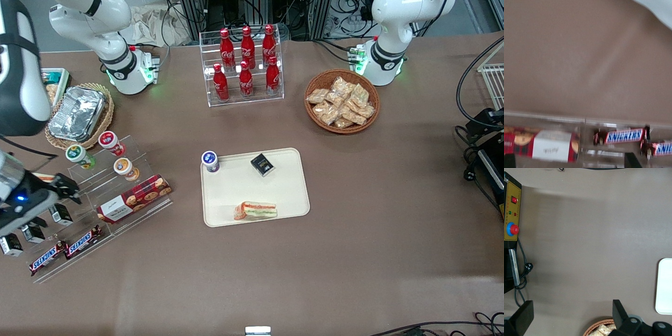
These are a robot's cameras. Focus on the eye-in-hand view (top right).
For the red cookie box at (521, 144) versus the surface at (535, 94), the deeper object is the surface at (535, 94).
The distance from the camera to the surface at (664, 99) is 0.502 m.
In this photo, of the surface at (561, 140) and the surface at (665, 17), the more distant one is the surface at (665, 17).
In camera coordinates, the surface at (602, 26) has a depth of 0.508 m.
Measured from the camera, the surface at (605, 7) is 0.512 m away.
The 3D distance between the red cookie box at (521, 144) and the surface at (664, 99) comes to 0.373 m.
